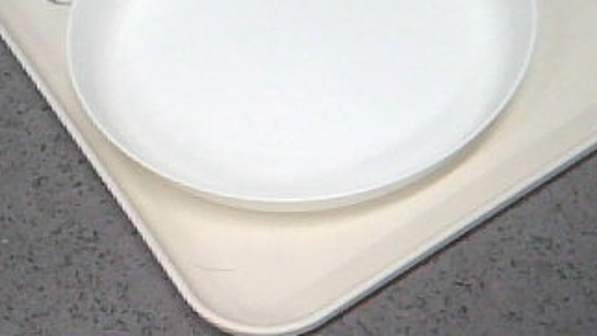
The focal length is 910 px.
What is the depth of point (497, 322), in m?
0.301
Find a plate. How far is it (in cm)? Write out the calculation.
Position in the image: (301, 30)
Edge pixels: (69, 35), (533, 35)
Size in the image = 533 - 69 = 464 px
Physical size ≈ 18.1 cm
Distance = focal length × physical size / size in the image = 910 × 18.1 / 464 = 35.5 cm
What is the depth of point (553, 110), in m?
0.342
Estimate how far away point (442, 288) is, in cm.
31.0
